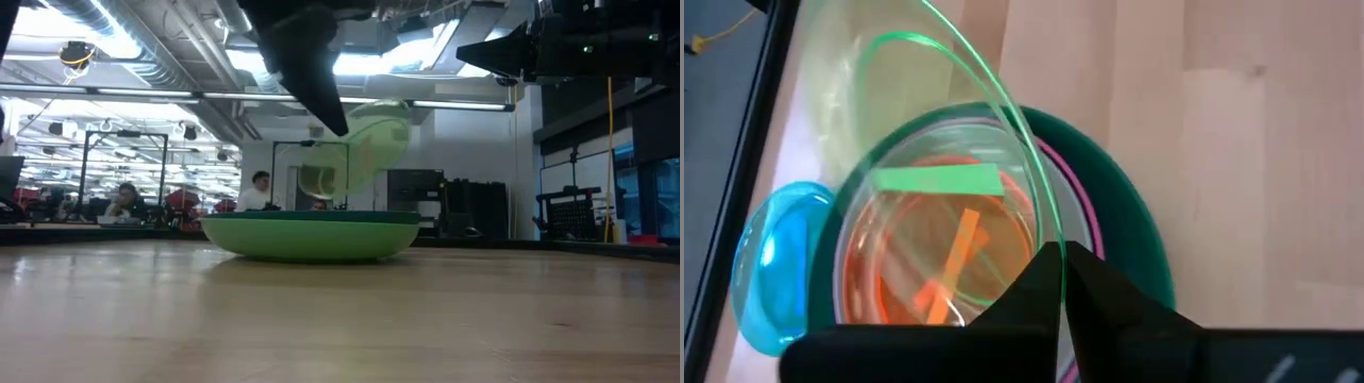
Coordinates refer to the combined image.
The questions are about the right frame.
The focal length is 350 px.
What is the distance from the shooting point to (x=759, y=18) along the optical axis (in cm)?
42.7

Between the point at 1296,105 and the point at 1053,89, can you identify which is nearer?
the point at 1296,105

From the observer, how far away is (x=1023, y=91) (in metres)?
0.281

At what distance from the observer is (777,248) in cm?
33.9

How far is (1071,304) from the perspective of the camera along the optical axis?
0.089 meters

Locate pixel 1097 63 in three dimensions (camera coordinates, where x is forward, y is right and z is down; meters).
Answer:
(0.262, 0.054, -0.101)

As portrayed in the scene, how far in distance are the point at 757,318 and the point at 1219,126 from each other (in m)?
0.425

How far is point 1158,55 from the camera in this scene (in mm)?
247

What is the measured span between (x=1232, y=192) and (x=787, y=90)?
0.462 m

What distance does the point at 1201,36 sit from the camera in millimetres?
238

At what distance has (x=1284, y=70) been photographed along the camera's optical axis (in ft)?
0.707

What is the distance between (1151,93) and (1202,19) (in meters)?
0.064

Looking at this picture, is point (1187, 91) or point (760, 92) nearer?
point (1187, 91)

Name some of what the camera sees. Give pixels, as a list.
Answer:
- small translucent lime plastic plate (950, 127)

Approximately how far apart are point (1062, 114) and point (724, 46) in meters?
0.474

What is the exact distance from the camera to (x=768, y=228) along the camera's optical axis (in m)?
0.347

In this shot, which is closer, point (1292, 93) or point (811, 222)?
point (1292, 93)

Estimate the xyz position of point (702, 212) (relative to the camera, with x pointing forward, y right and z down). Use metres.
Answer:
(0.395, -0.377, 0.020)
